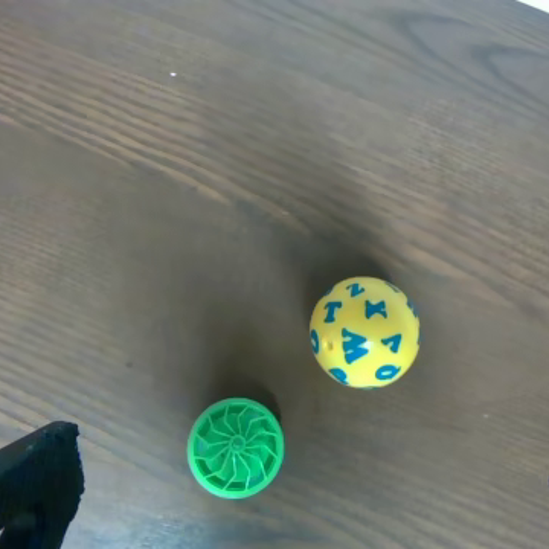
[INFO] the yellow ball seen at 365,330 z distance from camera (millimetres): 264
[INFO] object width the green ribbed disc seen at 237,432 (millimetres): 50
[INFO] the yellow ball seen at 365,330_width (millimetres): 60
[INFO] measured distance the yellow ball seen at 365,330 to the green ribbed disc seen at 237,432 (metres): 0.088
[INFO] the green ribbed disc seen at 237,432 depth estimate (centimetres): 26.6
